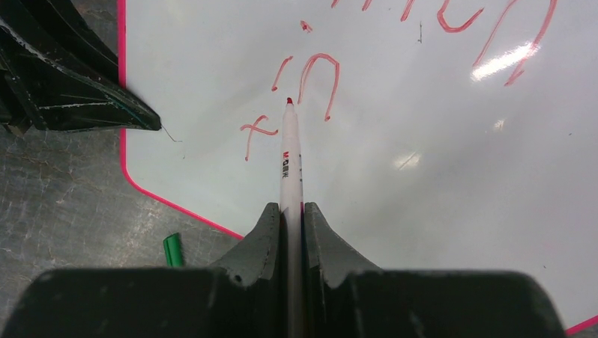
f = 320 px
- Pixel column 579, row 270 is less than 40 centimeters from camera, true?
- Yes
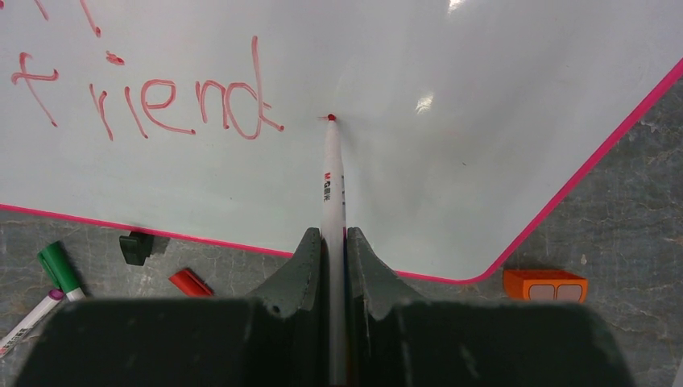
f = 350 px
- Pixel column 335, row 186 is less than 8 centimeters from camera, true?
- No
